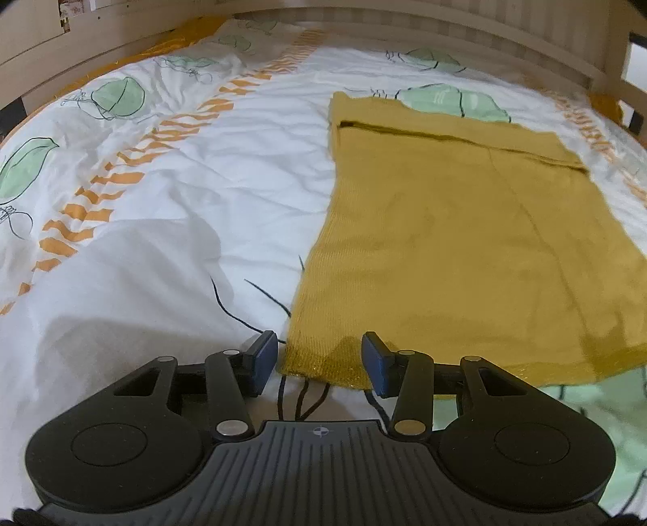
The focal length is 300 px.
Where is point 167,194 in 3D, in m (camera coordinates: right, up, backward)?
(-0.122, 0.060, -0.211)

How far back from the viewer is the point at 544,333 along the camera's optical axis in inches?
5.91

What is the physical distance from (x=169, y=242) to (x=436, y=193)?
8.52 inches

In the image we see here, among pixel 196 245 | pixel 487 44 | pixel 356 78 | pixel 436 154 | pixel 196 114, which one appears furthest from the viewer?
pixel 487 44

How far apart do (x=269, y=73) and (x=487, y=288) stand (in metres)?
0.644

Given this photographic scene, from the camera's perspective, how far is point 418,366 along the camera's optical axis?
0.090m

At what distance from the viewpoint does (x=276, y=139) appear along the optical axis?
12.54 inches

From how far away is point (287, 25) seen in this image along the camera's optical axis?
83.5 cm

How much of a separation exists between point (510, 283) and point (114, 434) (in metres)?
0.222

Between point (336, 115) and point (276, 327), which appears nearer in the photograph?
point (276, 327)

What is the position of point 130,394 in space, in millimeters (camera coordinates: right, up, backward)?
(-56, -36, -70)

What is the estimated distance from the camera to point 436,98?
1.528ft

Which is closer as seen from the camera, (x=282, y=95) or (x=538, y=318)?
(x=538, y=318)

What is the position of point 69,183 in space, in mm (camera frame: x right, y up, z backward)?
(-286, 99, -242)

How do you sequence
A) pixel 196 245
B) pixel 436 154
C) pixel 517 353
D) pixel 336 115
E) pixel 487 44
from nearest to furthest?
pixel 517 353
pixel 196 245
pixel 436 154
pixel 336 115
pixel 487 44

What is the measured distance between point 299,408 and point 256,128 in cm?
33.0

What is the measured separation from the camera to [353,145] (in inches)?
11.93

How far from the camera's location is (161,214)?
0.195 meters

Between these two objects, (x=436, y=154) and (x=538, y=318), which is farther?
(x=436, y=154)

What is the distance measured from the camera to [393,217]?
218 millimetres

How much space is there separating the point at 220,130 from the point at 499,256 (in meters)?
0.350

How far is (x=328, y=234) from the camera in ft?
0.667

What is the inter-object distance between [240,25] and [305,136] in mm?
907
